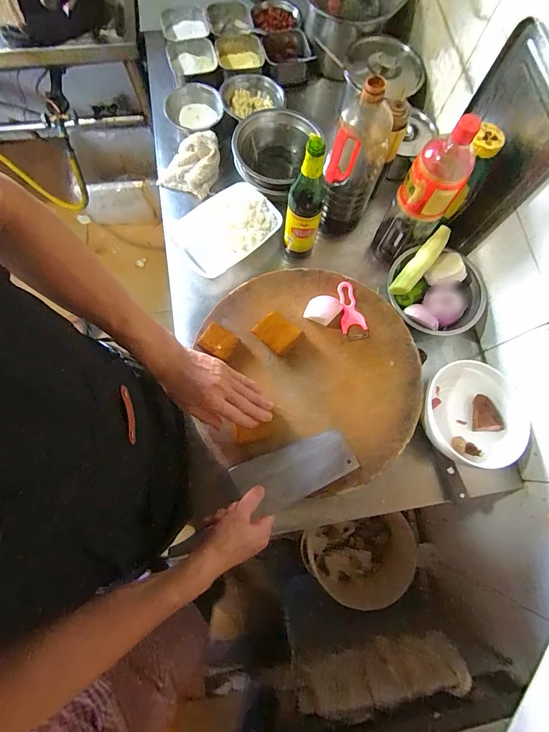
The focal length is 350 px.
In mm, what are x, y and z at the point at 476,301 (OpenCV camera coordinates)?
(394, -126, 692)

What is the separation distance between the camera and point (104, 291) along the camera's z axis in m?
0.441

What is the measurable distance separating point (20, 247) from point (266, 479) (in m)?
0.433

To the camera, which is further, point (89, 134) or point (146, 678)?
point (89, 134)

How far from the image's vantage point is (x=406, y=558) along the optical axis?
3.719ft

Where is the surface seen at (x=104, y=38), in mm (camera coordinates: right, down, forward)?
(-448, -863, 932)

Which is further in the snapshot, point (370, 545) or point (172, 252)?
point (370, 545)

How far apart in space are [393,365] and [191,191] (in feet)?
1.860

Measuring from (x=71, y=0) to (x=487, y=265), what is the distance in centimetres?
128.2

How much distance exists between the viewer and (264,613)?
1.364m

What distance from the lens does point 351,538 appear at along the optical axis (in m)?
1.236

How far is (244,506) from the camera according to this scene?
1.678 feet

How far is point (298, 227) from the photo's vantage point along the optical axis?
2.168ft

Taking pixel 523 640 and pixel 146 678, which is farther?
pixel 523 640

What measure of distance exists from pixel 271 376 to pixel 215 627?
1.285 meters

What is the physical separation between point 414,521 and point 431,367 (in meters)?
0.630

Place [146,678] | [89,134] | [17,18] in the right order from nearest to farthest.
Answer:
[146,678] → [17,18] → [89,134]

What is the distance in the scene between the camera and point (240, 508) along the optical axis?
0.510 m

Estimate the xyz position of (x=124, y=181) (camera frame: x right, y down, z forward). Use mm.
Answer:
(-637, -786, 1506)

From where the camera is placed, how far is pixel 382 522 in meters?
1.155

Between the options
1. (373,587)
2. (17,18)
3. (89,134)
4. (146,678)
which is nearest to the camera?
(146,678)

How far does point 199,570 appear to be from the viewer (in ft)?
1.399

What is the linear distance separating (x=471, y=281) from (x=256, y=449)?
20.89 inches
